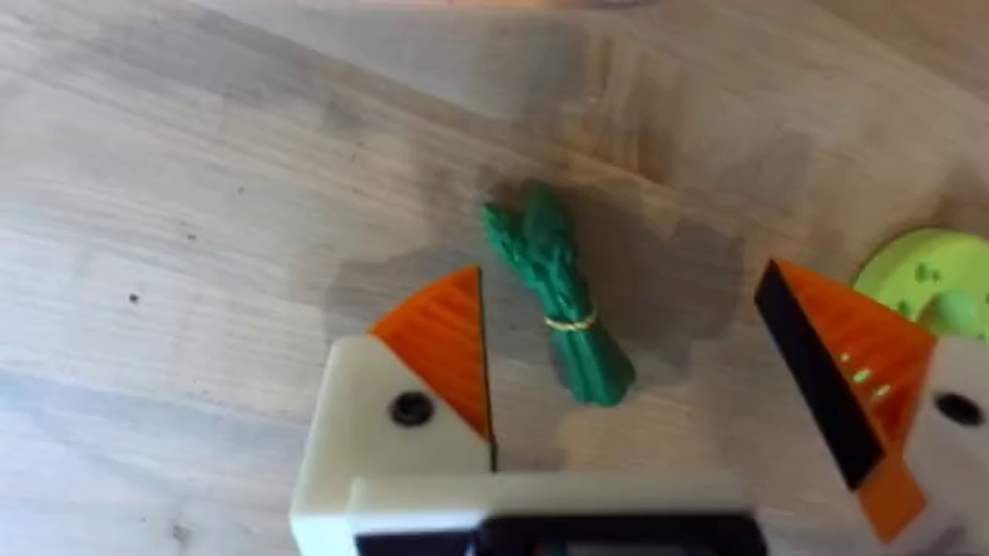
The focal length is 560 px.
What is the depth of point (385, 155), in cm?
21.2
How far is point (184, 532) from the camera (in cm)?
21.9
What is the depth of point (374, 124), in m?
0.210
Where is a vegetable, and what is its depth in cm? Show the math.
Location: (557, 294)
Edge pixels: (519, 207), (611, 406)
Size in the image = √((611 − 519)² + (406 − 207)²) = 219 px
Actual size ≈ 8.9 cm
Depth = focal length × actual size ÷ size in the image = 560 × 8.9 ÷ 219 = 22.8 cm
